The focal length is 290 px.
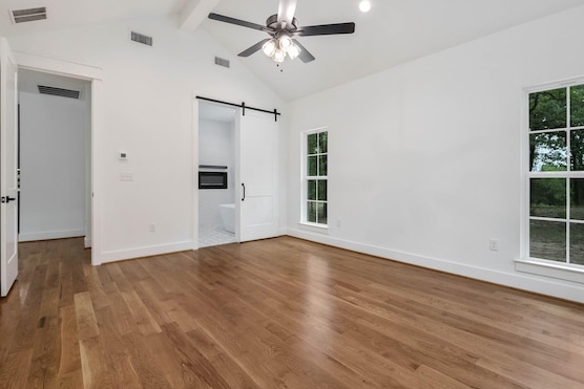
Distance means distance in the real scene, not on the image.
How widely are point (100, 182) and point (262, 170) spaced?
8.77 ft

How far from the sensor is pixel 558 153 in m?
2.88

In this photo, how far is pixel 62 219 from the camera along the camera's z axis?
18.5ft

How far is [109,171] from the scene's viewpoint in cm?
392

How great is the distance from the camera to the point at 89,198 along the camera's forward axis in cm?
487

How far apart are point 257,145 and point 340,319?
3913 millimetres

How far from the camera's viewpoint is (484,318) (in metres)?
2.34

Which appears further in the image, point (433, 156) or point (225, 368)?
point (433, 156)

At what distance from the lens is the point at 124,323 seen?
2190 millimetres

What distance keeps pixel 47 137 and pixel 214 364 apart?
607 cm

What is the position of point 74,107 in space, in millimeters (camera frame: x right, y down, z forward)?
(-4348, -1726, 5753)

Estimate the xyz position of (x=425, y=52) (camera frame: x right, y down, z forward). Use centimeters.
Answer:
(169, -179, 374)

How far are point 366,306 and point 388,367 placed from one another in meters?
0.86

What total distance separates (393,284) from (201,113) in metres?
6.04

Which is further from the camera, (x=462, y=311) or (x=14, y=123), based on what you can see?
(x=14, y=123)

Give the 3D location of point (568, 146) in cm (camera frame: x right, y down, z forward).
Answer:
(266, -46, 282)

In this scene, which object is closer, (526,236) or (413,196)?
(526,236)

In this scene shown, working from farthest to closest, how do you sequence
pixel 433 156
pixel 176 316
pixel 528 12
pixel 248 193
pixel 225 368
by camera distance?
pixel 248 193
pixel 433 156
pixel 528 12
pixel 176 316
pixel 225 368

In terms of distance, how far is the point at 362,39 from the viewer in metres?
3.90

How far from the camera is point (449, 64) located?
3.56 metres

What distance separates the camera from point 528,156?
302 cm

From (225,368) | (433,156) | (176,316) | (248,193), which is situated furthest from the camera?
(248,193)

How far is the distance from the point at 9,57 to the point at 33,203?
11.9ft
